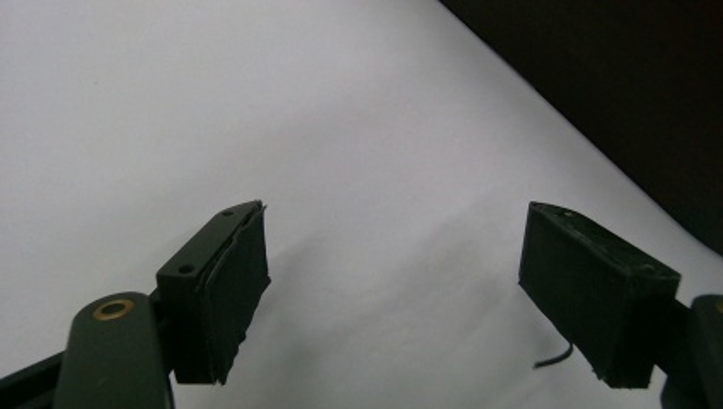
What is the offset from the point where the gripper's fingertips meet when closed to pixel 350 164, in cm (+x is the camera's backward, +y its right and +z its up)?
(-1.9, -1.4, 2.2)

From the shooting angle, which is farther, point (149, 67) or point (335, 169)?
point (149, 67)

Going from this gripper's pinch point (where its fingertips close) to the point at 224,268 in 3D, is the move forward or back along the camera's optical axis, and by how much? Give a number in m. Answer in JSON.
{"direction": "back", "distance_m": 0.043}

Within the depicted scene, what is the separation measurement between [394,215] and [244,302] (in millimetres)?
60

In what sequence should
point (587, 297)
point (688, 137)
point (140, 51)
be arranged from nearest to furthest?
point (587, 297), point (688, 137), point (140, 51)

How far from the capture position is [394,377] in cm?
10.3

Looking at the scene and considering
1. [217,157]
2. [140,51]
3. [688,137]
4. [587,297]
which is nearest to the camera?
[587,297]

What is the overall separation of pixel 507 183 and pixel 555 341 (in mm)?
53

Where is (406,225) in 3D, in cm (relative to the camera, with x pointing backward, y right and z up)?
(-12.3, 1.5, -0.7)

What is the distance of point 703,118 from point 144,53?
0.648ft

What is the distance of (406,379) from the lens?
103 millimetres

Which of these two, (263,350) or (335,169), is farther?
(335,169)

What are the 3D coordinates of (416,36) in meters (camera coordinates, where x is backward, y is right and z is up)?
(-0.160, 0.024, 0.073)

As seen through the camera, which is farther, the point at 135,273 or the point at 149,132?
the point at 149,132

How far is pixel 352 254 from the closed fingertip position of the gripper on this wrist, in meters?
0.02

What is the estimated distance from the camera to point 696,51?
93mm

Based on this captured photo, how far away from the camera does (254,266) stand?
0.285 feet

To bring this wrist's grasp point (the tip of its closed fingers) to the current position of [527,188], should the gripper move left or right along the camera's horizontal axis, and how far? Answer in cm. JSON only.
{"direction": "right", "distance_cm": 4.8}

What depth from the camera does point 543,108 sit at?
0.467 ft

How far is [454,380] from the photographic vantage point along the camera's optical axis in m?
0.10

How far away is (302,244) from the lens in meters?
0.12

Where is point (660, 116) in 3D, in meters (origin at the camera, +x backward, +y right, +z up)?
(-0.108, 0.088, 0.026)

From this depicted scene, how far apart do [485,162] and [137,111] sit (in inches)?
5.27

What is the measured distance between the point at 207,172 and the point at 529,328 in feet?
0.38

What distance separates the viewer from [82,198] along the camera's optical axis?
127 mm

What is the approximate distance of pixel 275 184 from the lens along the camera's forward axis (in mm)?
129

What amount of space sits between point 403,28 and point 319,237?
0.10 m
